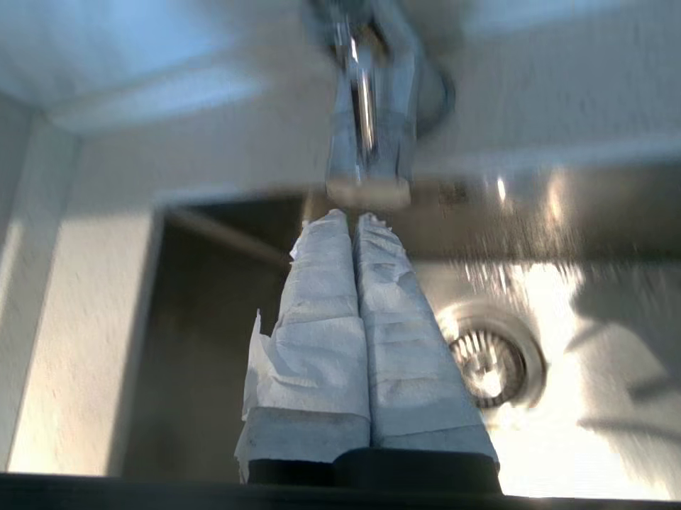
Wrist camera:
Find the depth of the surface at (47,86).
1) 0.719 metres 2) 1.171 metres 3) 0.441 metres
3
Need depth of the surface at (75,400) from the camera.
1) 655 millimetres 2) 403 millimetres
2
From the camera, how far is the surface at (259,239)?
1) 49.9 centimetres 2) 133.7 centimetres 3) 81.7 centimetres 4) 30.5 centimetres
1
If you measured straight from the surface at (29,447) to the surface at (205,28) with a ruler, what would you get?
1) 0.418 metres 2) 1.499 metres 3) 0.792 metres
1
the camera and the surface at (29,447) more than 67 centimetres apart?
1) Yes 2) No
2
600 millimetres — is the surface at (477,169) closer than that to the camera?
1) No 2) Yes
2
